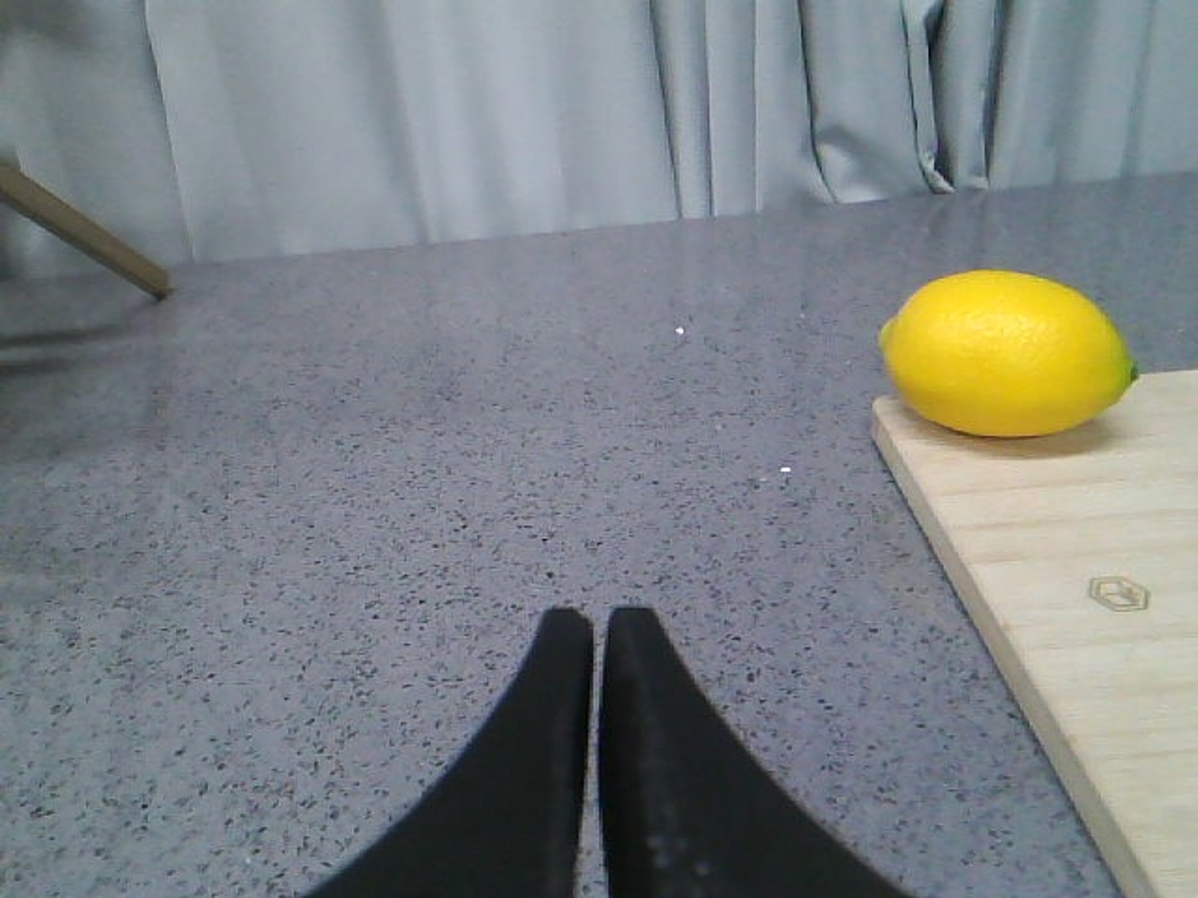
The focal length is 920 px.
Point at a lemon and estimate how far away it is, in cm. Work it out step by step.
Location: (996, 354)
Endpoints: (1007, 272), (1007, 434)
Size in the image = 434 − 272 = 162 px
Actual size ≈ 6.2 cm
Distance from the camera = focal length × actual size ÷ size in the image = 920 × 6.2 ÷ 162 = 35.2 cm
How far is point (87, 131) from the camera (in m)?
0.667
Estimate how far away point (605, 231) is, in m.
0.704
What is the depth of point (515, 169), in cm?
69.6
